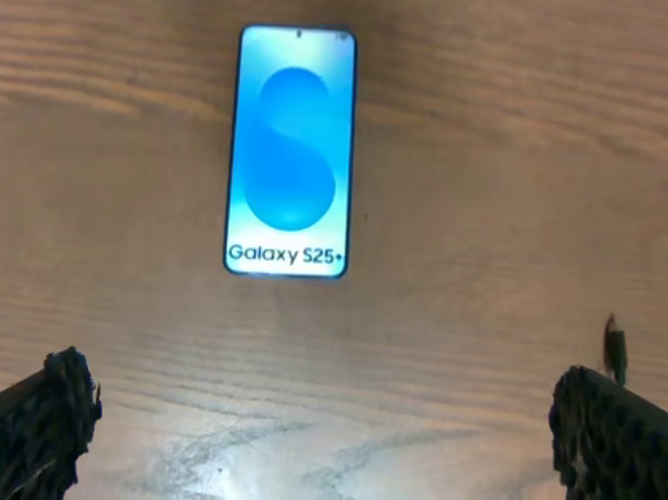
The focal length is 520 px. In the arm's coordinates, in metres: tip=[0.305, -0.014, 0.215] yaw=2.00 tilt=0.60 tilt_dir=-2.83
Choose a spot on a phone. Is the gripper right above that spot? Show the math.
Phone: at (293, 130)
Where the gripper would land: (291, 320)
Offset right in the picture ≈ -0.001 m
Offset up in the picture ≈ 0.117 m
Picture right, in the arm's axes = (cos(yaw), sin(yaw)) = (cos(2.00), sin(2.00)) = (-0.416, 0.909)
Picture up, in the arm's axes = (-sin(yaw), cos(yaw)) = (-0.909, -0.416)
Move = offset right · picture right + offset up · picture up = -0.001 · (-0.416, 0.909) + 0.117 · (-0.909, -0.416) = (-0.106, -0.050) m
Target = tip + move = (0.305, -0.014) + (-0.106, -0.050) = (0.199, -0.064) m
Distance to move = √((-0.106)² + (-0.050)²) = 0.117 m
Lined up (within 0.02 m)? 0.117 ≥ 0.02, so no
